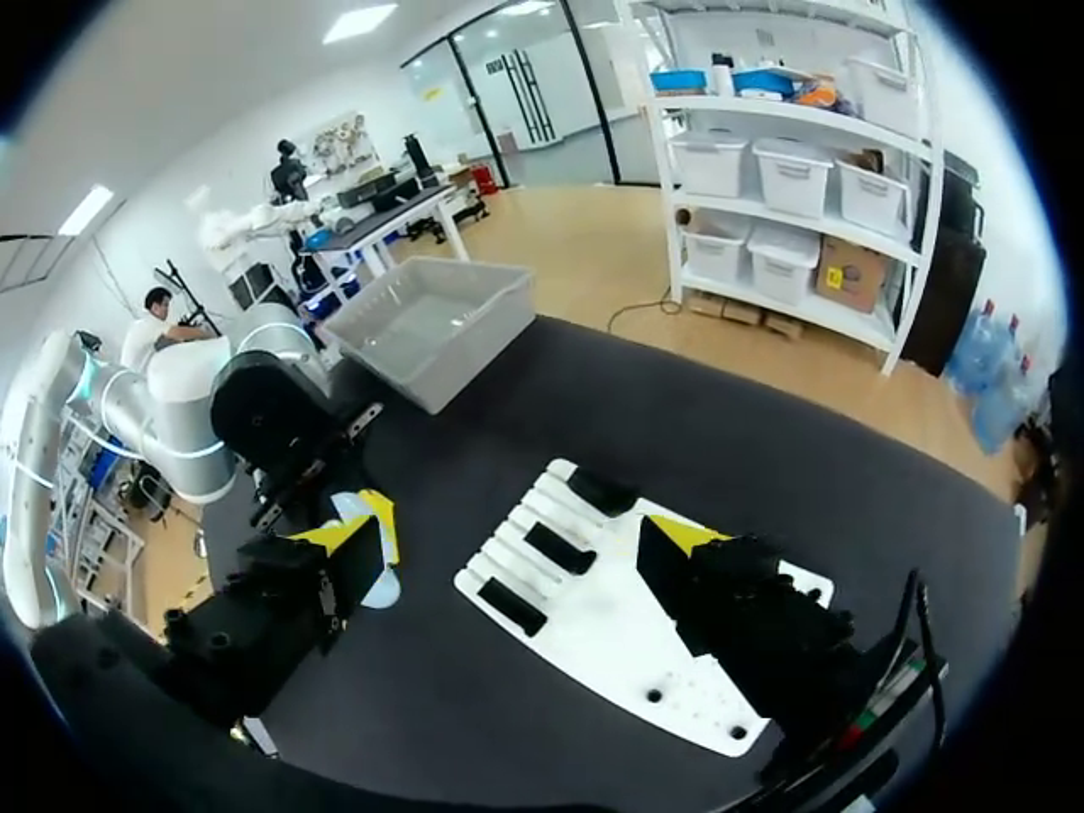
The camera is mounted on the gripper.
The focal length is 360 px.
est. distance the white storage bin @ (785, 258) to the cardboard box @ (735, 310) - 40.5 cm
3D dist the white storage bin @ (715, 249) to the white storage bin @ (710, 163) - 40.9 cm
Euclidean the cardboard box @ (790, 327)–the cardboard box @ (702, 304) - 45.6 cm
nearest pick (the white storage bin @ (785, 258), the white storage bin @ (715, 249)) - The white storage bin @ (785, 258)
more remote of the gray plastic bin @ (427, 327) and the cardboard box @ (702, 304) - The cardboard box
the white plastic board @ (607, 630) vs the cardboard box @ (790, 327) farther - The cardboard box
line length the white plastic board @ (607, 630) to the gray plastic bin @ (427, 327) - 54.2 cm
